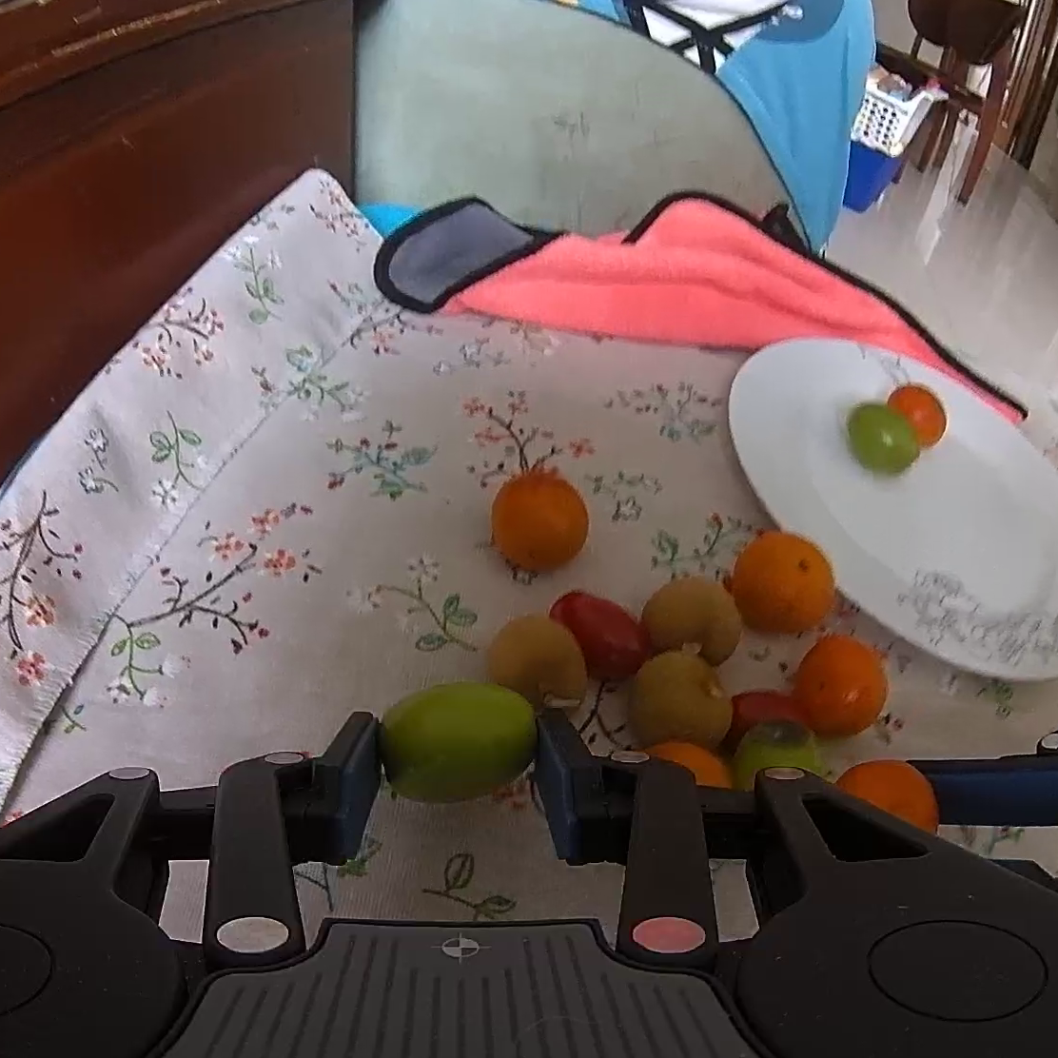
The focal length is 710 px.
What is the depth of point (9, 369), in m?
0.194
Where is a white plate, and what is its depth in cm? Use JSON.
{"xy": [971, 554], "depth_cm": 24.6}
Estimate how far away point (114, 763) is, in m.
0.177
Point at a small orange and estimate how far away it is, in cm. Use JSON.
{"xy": [839, 678], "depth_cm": 18.3}
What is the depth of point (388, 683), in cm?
19.9
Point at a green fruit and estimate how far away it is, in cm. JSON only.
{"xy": [453, 742], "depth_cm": 13.9}
